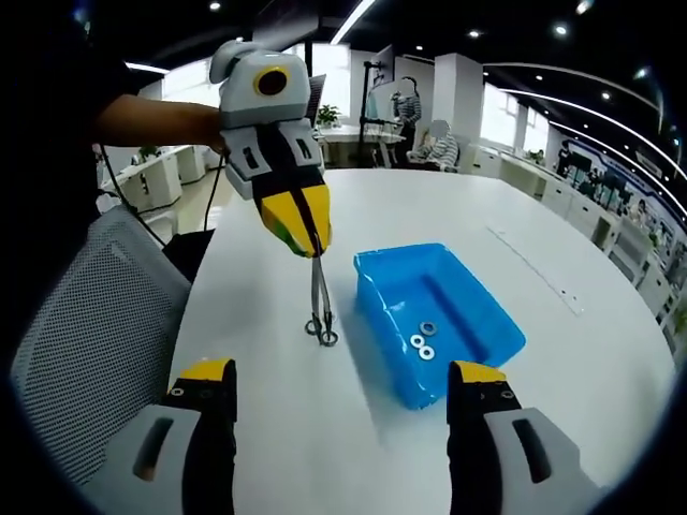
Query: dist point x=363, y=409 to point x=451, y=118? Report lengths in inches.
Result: I'd say 172.4 inches.
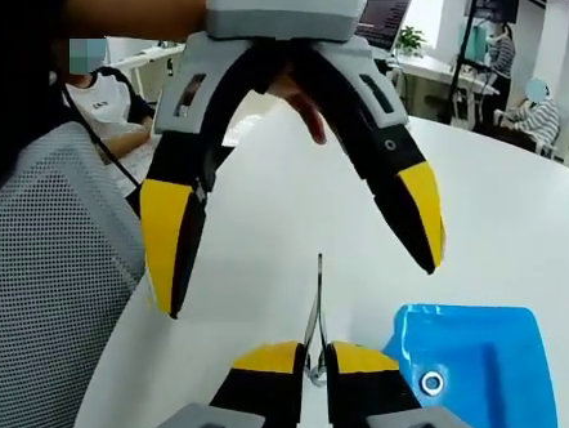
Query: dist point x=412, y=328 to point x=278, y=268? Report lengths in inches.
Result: I'd say 5.0 inches.
